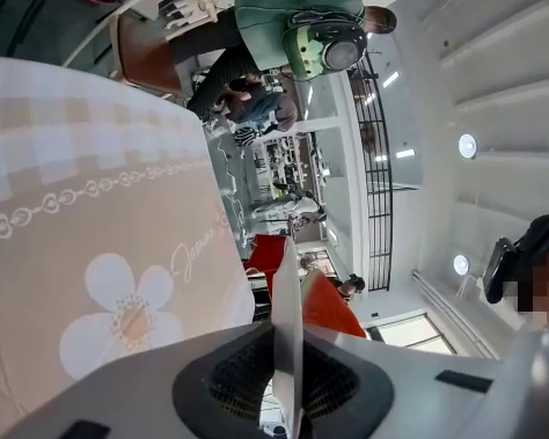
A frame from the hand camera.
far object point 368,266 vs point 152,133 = point 368,266
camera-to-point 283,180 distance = 15.7 ft
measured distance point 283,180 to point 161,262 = 15.5 ft
